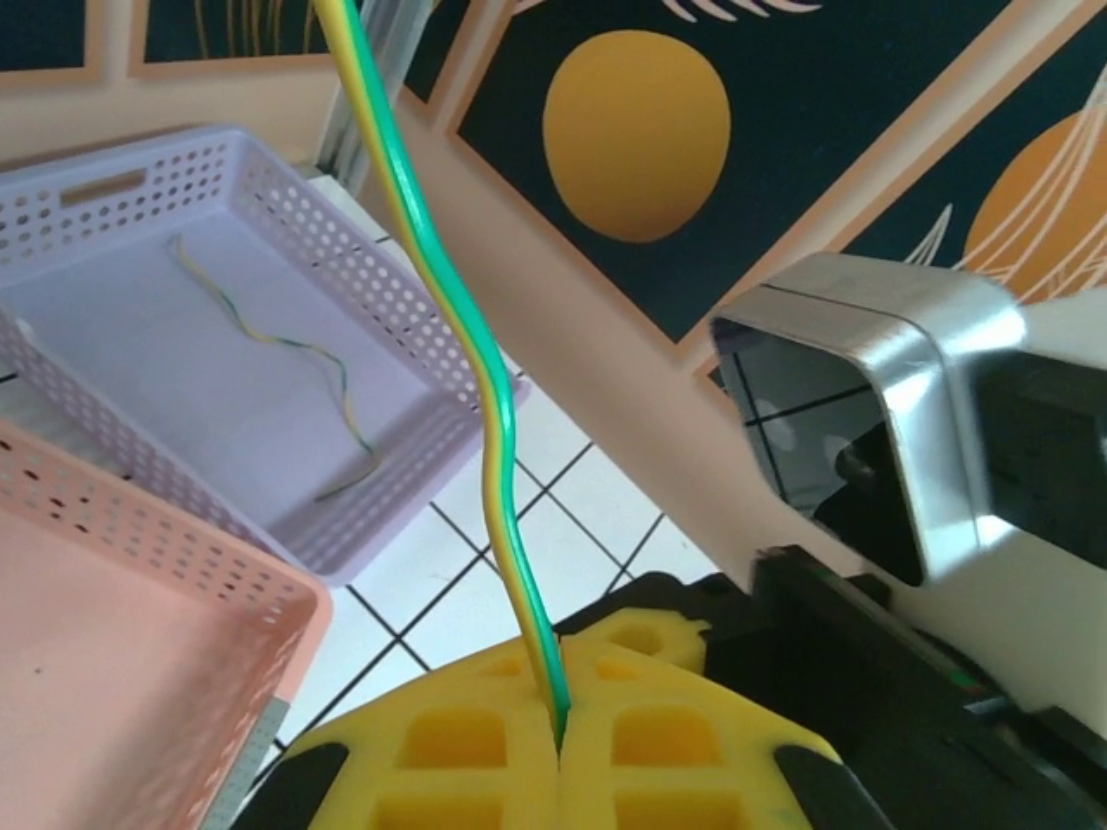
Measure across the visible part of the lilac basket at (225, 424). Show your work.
Real size ≈ 33.6 cm
Opposite edges: (44, 165), (416, 509)
Size in pixels = sqrt((416 - 44)^2 + (509 - 165)^2) = 507 px
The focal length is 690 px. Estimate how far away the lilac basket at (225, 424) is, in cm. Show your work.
Depth = focal length * real size / size in pixels = 690 * 33.6 / 507 = 45.7 cm
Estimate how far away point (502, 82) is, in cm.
63.8
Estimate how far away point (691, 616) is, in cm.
13.3
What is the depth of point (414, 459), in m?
0.564
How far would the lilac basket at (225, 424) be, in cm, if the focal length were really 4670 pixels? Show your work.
Depth = focal length * real size / size in pixels = 4670 * 33.6 / 507 = 309.5 cm
